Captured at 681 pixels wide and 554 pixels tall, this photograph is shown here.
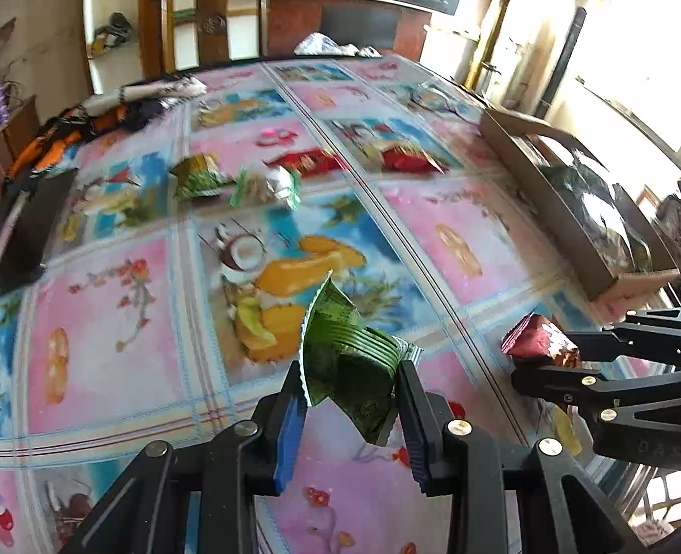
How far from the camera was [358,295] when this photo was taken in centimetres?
18.8

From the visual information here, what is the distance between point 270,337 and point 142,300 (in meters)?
0.090

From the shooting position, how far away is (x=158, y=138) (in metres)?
0.288

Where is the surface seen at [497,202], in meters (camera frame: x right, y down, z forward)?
(0.160, -0.078, 0.278)

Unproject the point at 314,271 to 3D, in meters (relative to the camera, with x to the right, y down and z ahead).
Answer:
(-0.017, -0.004, 0.195)

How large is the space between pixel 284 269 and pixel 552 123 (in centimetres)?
339.1

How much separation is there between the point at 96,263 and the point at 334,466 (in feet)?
0.704

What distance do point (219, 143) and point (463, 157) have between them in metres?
0.276

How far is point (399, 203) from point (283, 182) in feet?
0.315

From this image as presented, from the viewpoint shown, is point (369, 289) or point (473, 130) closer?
point (369, 289)

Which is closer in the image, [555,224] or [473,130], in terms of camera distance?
[555,224]

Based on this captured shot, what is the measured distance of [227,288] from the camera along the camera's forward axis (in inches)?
7.05

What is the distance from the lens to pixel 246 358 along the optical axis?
0.505ft

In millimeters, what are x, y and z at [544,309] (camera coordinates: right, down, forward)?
(159, 24, 201)

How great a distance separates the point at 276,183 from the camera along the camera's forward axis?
219 millimetres

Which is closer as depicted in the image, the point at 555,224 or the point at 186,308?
the point at 186,308

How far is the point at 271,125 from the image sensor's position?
1.033ft

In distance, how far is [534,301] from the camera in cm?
20.4

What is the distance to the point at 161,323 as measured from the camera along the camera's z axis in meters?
0.159

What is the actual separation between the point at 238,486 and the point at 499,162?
41.3cm

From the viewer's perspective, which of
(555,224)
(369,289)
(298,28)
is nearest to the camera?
(369,289)

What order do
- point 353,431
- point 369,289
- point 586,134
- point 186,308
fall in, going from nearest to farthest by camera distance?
point 353,431 < point 186,308 < point 369,289 < point 586,134

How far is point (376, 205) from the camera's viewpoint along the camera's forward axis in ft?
0.794
